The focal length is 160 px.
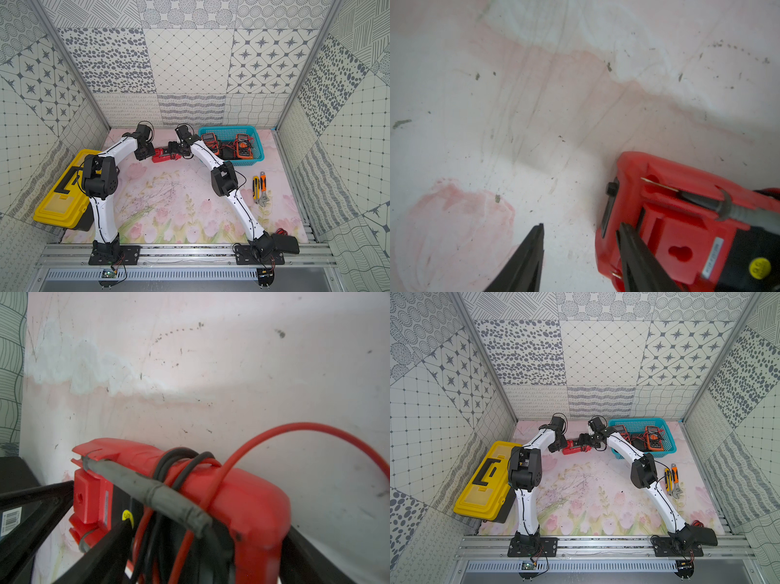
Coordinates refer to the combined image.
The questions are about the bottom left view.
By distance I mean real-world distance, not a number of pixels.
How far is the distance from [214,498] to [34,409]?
0.41m

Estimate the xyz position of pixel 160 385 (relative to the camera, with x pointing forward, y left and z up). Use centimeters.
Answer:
(15.4, 3.2, 4.6)

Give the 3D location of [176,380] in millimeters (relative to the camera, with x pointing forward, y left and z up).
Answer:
(144, 16, 47)

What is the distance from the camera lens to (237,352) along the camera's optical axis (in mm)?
117

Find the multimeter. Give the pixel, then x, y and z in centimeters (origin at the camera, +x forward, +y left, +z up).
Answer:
[245, 493], at (6.3, -1.9, -2.0)

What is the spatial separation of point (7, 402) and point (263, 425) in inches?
20.89

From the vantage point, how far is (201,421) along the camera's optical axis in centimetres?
13.2

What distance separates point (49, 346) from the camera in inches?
11.10

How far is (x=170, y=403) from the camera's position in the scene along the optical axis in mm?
148

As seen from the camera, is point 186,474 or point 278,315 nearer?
point 186,474

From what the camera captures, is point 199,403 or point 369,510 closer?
point 369,510

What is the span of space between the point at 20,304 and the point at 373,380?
0.60 meters

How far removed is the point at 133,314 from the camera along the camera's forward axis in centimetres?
17.4

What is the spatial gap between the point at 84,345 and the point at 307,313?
0.26 m

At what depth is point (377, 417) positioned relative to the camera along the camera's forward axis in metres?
0.08

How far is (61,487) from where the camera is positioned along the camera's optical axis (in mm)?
147

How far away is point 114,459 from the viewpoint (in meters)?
0.11

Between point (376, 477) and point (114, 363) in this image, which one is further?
point (114, 363)
